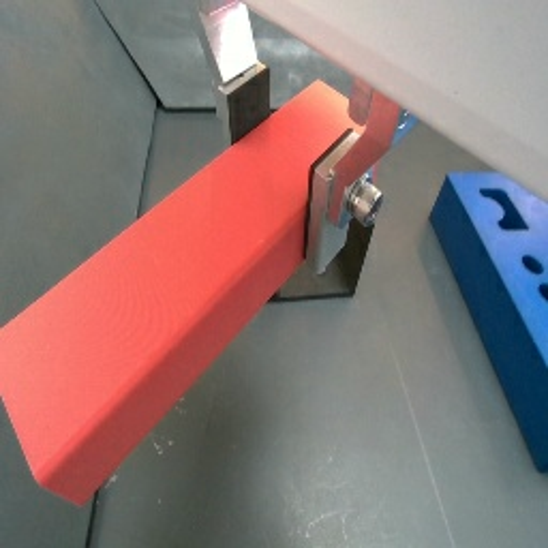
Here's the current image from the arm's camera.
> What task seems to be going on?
Gripping or moving a red block.
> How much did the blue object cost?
Can't tell from the photo.
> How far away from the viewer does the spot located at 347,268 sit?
336 millimeters.
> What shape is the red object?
It is a long rectangular block.
